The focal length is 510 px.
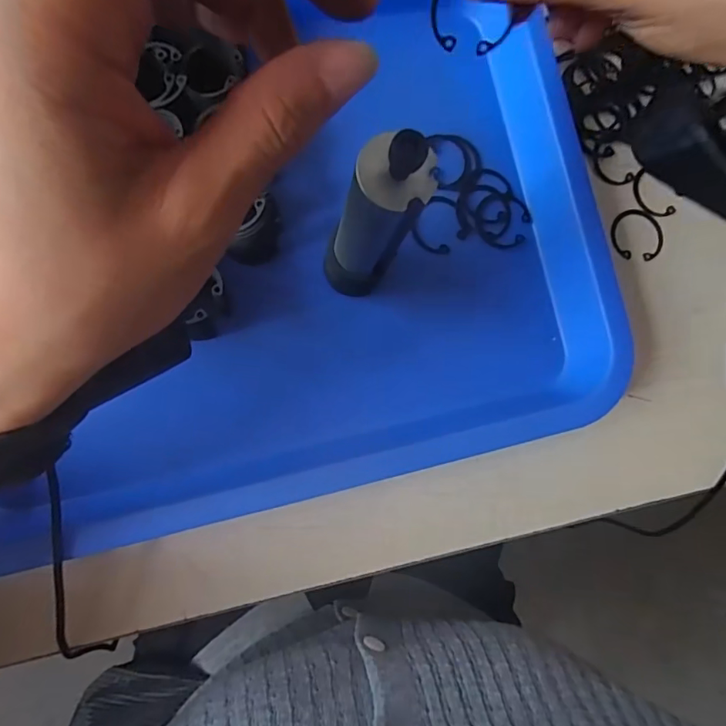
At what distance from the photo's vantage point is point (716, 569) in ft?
3.605

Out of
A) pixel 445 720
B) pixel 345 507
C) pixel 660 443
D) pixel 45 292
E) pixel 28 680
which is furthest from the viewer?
pixel 28 680

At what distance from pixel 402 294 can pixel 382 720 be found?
8.64 inches

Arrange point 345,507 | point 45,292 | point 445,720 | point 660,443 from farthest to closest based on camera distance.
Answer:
point 660,443, point 345,507, point 445,720, point 45,292

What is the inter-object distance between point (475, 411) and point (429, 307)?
0.231ft

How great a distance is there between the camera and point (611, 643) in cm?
124.2

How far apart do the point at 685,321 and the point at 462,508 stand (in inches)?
7.59

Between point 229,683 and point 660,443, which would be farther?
point 660,443

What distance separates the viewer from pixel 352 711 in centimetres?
22.3

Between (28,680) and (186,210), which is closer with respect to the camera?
(186,210)

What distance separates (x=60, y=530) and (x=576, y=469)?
0.286 m

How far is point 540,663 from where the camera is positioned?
0.244 metres

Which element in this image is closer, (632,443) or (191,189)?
(191,189)

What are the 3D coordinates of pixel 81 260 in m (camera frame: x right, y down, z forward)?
(-0.058, -0.021, 0.106)

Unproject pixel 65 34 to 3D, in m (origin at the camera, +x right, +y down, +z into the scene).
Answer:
(-0.051, -0.056, 0.087)

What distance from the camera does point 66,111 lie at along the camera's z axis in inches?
3.67

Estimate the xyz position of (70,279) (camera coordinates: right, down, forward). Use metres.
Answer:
(-0.061, -0.018, 0.107)

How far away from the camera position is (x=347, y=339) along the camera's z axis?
316 millimetres

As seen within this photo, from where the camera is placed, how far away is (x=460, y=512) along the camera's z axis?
1.000 ft

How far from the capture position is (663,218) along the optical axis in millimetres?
343

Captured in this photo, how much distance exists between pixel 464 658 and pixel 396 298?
0.198 meters

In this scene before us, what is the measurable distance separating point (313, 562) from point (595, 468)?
0.605 feet

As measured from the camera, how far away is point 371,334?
0.318 metres
